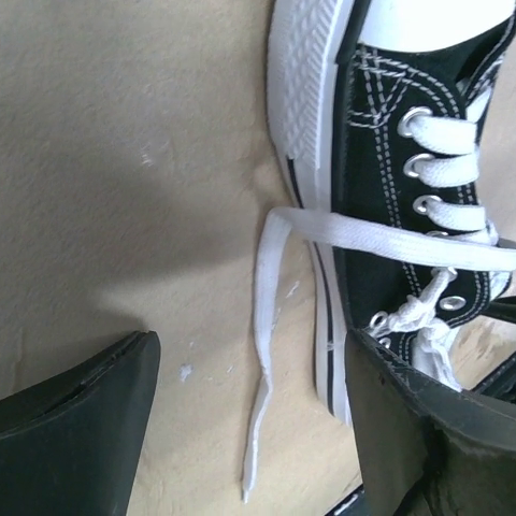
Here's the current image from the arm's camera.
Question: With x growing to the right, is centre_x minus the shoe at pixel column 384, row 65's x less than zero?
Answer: yes

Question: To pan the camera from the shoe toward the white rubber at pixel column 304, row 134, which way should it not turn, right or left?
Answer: right

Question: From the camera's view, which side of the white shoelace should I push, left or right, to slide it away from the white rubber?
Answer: left

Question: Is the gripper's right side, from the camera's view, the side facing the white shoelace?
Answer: yes

